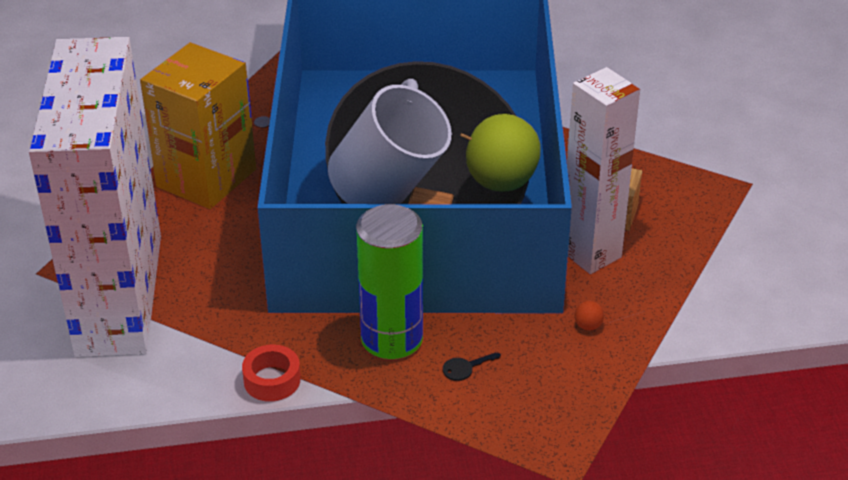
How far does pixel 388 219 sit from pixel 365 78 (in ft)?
0.688

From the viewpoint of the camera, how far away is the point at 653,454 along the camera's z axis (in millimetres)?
2141

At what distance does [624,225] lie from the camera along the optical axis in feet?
4.320

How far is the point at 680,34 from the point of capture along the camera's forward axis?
64.14 inches

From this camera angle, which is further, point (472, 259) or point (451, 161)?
point (451, 161)

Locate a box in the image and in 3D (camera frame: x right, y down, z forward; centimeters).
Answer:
(199, 124), at (-20.5, -10.5, 133.1)

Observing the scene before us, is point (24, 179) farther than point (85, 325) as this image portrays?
Yes

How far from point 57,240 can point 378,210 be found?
25.7cm

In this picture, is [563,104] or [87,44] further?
[563,104]

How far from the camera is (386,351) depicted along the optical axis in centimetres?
123.2

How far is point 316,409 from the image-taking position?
3.964 feet

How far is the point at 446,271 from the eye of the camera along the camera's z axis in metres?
1.255

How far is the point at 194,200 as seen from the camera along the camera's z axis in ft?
4.599

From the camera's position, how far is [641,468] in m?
2.121

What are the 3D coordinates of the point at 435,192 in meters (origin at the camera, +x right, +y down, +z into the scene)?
(0.010, -0.042, 1.295)

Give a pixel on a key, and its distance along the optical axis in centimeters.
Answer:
(464, 366), 123.3 centimeters

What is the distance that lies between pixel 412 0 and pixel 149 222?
393mm

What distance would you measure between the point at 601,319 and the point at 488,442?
0.162 meters

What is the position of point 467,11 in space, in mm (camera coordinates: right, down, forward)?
(45, -238, 1522)
